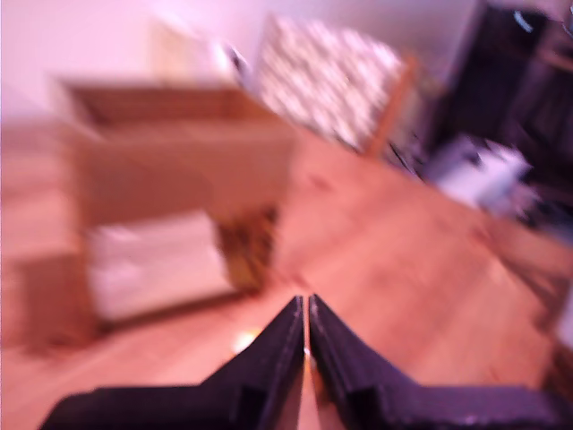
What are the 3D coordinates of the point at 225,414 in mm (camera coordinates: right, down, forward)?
(-9, 26, 55)

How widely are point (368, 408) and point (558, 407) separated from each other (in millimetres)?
25

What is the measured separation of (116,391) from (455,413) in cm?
4.6

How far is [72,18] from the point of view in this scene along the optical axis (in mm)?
639

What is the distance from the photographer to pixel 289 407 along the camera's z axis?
88mm

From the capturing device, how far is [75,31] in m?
0.649

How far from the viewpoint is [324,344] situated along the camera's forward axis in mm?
94

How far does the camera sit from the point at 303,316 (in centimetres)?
11.2

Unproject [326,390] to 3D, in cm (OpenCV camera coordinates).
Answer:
(0.8, 3.8, 8.9)

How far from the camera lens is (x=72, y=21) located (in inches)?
25.24

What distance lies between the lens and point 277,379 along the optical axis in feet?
0.259

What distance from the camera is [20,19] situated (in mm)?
594

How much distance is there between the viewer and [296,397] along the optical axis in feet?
0.327

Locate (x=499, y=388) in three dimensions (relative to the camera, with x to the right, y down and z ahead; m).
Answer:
(0.028, 0.023, 0.054)

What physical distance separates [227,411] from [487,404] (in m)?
0.034
